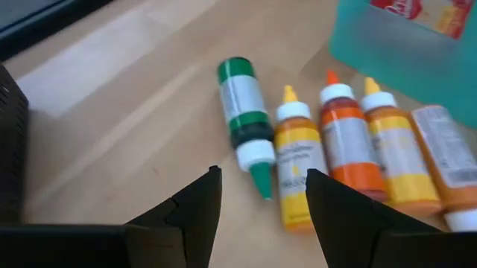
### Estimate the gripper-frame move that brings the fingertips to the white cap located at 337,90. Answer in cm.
The TCP reaches the white cap located at 337,90 after a tool-frame translation of 7.0 cm to the right, 2.3 cm up and 10.5 cm forward.

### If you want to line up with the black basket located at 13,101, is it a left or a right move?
Should be left.

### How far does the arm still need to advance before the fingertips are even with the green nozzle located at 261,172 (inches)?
Roughly 2.2 in.

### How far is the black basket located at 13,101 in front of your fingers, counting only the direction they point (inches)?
Something like 3.7 in.

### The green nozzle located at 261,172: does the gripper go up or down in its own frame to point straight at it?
For pointing at the green nozzle located at 261,172, the required vertical shift in the tool frame is down.

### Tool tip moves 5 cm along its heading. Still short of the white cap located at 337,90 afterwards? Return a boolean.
true

